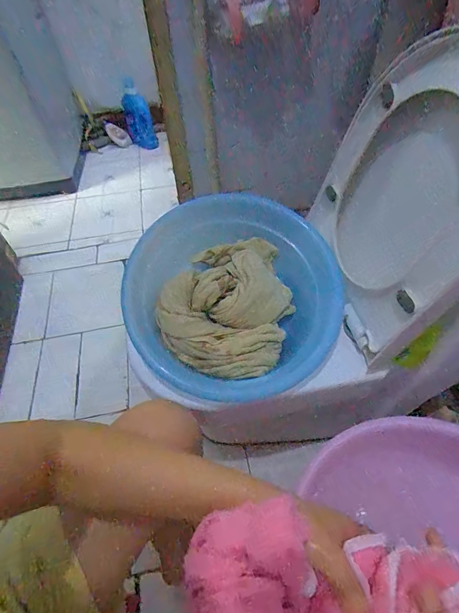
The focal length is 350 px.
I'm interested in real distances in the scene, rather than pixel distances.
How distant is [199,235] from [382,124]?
1.093 ft

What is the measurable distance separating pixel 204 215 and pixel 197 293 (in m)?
0.13

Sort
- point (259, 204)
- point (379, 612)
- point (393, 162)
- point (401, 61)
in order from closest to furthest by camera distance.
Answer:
point (379, 612) < point (401, 61) < point (393, 162) < point (259, 204)

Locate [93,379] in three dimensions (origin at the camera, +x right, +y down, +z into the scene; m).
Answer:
(-0.408, 0.218, 1.036)

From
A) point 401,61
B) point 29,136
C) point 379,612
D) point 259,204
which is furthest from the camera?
point 259,204

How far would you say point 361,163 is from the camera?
0.56m

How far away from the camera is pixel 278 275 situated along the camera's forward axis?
2.190 ft

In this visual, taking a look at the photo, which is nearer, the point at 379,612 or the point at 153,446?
the point at 379,612

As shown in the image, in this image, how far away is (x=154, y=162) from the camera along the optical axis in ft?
1.46

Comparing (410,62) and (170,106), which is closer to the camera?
(170,106)

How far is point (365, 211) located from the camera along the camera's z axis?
23.20 inches

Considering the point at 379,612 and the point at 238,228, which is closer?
the point at 379,612

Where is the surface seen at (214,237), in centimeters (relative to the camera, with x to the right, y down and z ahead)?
(-2.9, -12.7, 64.1)

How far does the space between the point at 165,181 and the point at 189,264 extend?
207 mm

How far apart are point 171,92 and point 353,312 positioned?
0.43m

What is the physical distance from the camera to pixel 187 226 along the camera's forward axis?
60.3 cm

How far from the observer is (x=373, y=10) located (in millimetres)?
366

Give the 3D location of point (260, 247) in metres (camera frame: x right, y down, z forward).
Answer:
(0.060, -0.112, 0.660)

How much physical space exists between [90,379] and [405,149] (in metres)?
0.97

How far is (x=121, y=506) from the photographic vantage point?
1.159 ft

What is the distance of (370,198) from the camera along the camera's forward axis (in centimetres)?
57.1

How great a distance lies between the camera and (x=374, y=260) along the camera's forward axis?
56.8 cm

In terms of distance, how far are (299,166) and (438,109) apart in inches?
7.92
